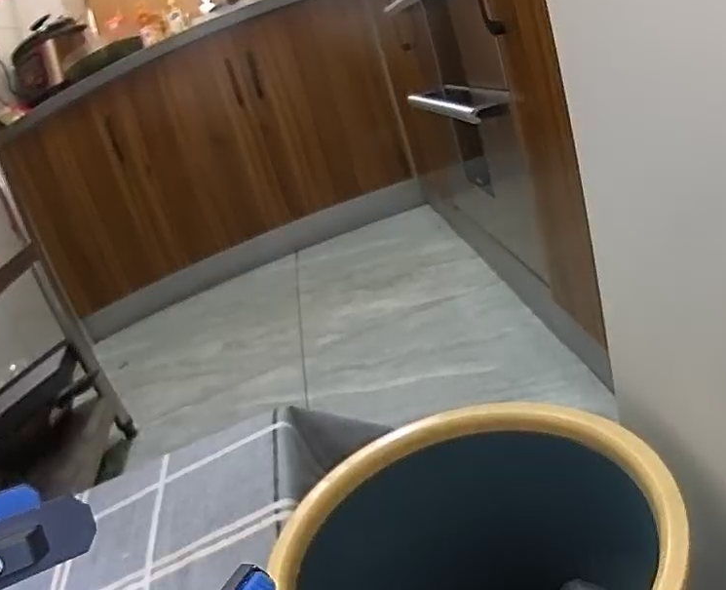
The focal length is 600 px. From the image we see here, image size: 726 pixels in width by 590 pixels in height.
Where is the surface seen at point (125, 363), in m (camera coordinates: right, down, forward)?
(-0.692, 0.165, 1.629)

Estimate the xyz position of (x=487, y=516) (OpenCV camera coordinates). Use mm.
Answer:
(93, 170, 433)

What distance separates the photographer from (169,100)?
1.692 metres

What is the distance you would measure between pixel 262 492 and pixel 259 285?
1.299m

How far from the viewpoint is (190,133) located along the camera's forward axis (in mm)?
1736

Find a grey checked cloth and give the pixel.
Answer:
(150, 536)

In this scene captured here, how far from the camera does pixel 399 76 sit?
62.18 inches

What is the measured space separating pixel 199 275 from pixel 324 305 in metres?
0.643

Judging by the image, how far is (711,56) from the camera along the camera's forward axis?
19.6 centimetres

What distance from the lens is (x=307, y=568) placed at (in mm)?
366

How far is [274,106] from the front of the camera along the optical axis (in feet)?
5.715

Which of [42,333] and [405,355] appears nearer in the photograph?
[405,355]

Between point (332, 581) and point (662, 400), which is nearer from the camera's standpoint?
point (662, 400)

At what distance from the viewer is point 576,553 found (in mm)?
416

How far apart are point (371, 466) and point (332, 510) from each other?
0.044 metres

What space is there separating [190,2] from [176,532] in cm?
213.5

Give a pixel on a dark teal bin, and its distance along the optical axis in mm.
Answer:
[423, 536], 434 mm

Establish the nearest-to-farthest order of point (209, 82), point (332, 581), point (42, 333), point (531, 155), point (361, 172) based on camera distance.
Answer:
1. point (332, 581)
2. point (531, 155)
3. point (42, 333)
4. point (209, 82)
5. point (361, 172)

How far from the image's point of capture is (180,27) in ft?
6.870
